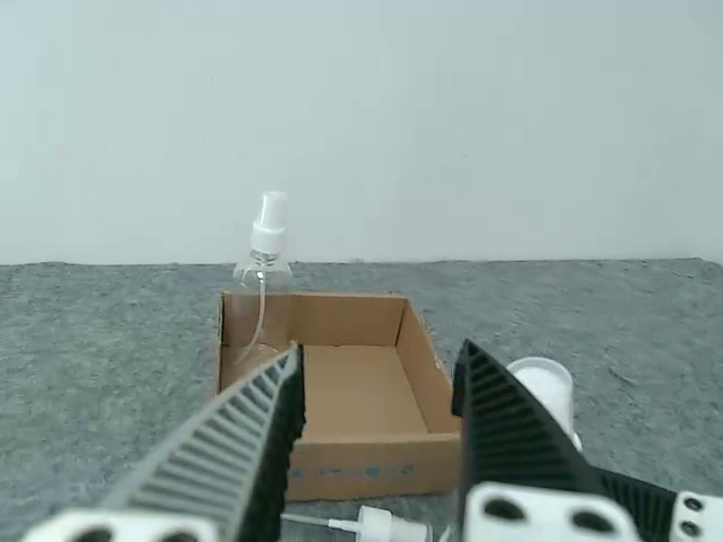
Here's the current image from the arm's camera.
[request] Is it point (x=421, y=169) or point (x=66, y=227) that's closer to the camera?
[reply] Point (x=66, y=227)
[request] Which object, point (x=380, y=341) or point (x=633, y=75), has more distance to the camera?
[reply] Point (x=633, y=75)
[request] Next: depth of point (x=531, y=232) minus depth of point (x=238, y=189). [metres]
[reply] ~0.137 m
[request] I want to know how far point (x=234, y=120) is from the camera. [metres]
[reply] ~0.473 m
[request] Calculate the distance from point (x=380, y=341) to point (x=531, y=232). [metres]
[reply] ~0.299 m
